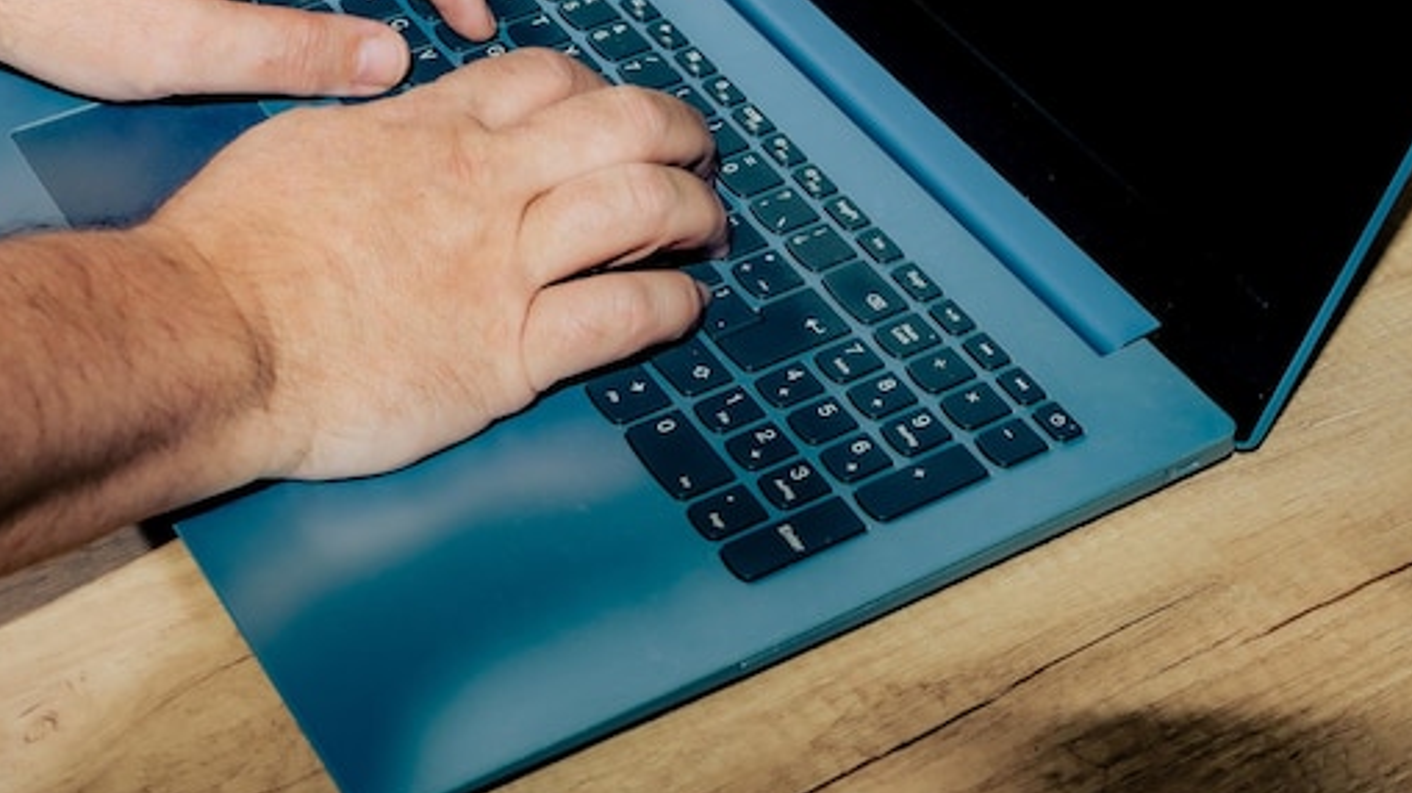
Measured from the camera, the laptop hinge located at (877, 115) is 32 inches away.
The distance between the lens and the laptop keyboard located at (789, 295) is 30 inches.
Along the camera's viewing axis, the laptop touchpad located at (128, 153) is 31 inches out.
